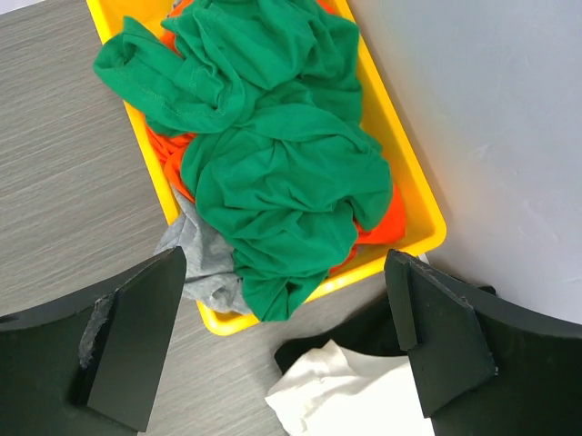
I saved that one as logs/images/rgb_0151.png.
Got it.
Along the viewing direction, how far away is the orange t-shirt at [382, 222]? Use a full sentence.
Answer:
From the lens, the orange t-shirt at [382, 222] is about 36.1 centimeters away.
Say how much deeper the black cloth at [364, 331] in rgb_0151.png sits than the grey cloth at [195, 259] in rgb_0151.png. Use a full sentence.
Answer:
The front-to-back separation from the grey cloth at [195, 259] in rgb_0151.png back to the black cloth at [364, 331] in rgb_0151.png is 5.9 centimeters.
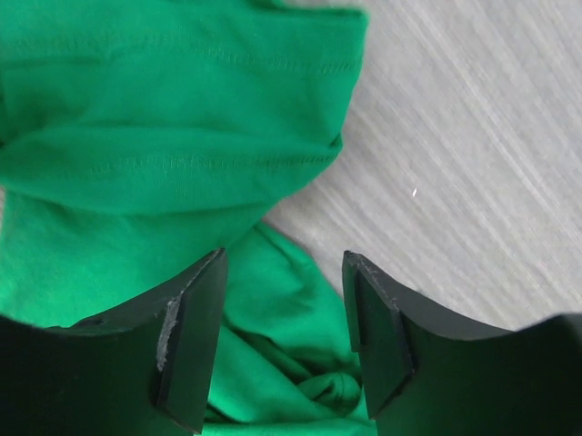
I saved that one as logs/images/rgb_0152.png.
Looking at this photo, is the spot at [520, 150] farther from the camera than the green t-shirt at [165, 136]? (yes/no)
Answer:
yes
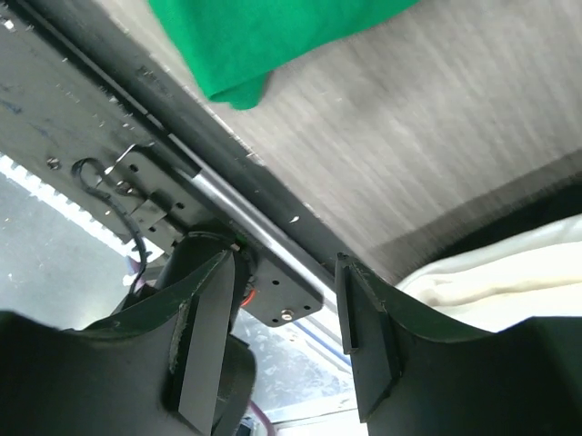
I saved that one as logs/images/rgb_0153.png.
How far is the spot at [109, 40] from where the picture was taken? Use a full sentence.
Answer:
The camera's distance to the spot at [109, 40] comes out to 21.2 centimeters.
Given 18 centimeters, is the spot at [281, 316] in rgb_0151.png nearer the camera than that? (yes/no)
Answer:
no
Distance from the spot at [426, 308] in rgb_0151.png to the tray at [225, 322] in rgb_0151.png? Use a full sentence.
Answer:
As the crow flies, the tray at [225, 322] in rgb_0151.png to the spot at [426, 308] in rgb_0151.png is 24.2 centimeters.
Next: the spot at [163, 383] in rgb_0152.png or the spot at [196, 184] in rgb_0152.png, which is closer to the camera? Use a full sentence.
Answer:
Depth-wise, of the spot at [163, 383] in rgb_0152.png and the spot at [196, 184] in rgb_0152.png, the nearer is the spot at [163, 383] in rgb_0152.png.
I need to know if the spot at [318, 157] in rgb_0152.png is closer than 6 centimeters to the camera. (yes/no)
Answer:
no
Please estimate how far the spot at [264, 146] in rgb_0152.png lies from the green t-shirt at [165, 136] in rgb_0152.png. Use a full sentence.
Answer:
From the spot at [264, 146] in rgb_0152.png to the green t-shirt at [165, 136] in rgb_0152.png it is 3.7 centimeters.
